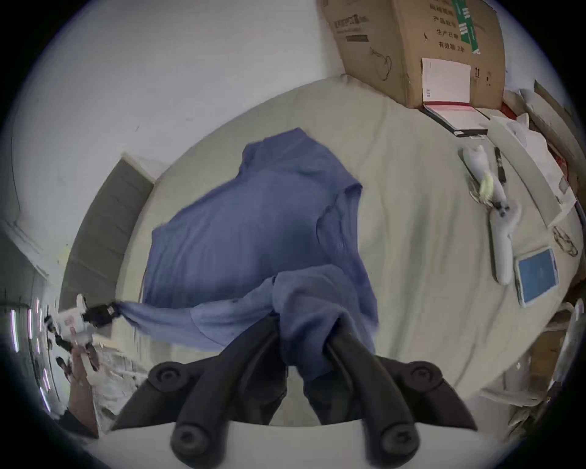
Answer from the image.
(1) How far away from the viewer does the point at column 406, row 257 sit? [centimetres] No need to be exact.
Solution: 20 centimetres.
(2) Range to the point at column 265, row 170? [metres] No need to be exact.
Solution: 0.37 metres.
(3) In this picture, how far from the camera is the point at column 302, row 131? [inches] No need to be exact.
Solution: 16 inches.
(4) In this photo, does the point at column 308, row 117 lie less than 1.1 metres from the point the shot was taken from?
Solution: Yes.
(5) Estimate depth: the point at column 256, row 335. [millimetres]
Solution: 72 millimetres.
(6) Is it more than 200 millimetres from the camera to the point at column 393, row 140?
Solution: Yes.
